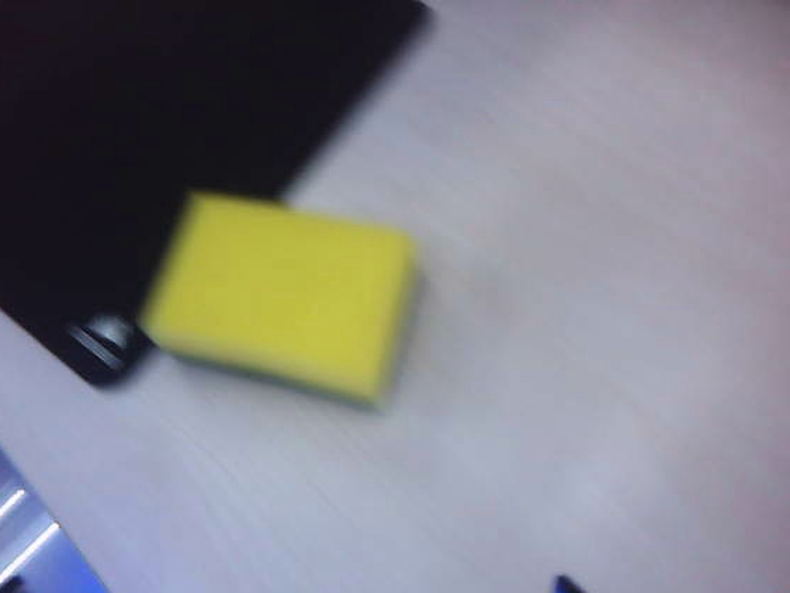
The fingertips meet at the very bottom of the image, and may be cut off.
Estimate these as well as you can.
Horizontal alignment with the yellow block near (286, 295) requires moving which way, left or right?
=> Left.
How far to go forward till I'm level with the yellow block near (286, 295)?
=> 165 millimeters.
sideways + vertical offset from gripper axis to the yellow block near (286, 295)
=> Left: 20 millimeters; down: 39 millimeters.
